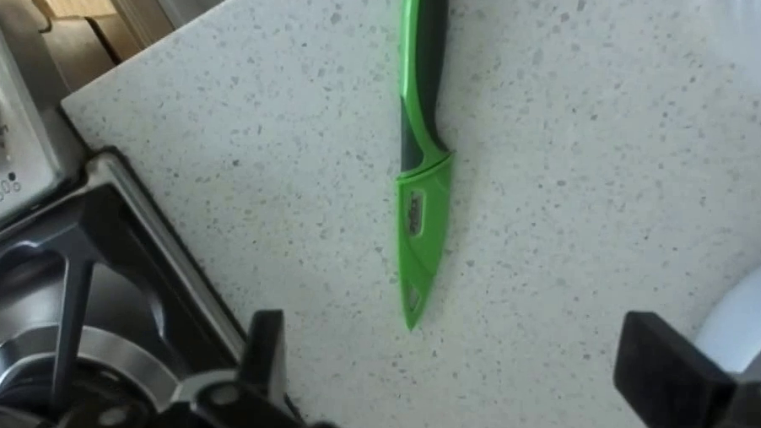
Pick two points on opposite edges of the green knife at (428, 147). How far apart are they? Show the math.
Actual span ~ 2.3 cm
Edges: (401, 147), (447, 148)
Apparent span = sqrt((447 - 401)**2 + (148 - 147)**2) = 46 px
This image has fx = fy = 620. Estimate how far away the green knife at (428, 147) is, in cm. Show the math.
Depth = focal length * actual span / apparent span = 620 * 2.3 / 46 = 31.0 cm
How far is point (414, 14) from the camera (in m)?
0.28
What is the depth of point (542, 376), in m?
0.37
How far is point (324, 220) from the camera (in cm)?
33.7
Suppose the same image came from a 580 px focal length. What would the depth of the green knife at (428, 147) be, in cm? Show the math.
Depth = focal length * actual span / apparent span = 580 * 2.3 / 46 = 29.0 cm
